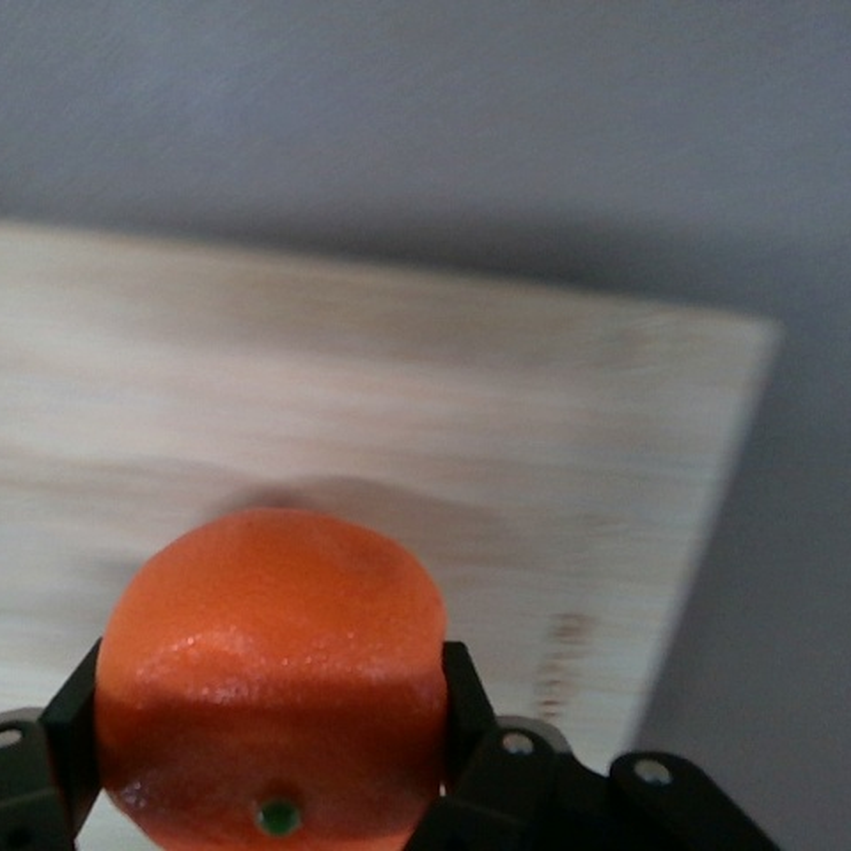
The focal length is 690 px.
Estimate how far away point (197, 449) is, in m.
0.172
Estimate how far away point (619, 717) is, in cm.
20.0
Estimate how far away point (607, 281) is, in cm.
16.6
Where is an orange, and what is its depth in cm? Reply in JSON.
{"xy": [270, 681], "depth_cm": 12.0}
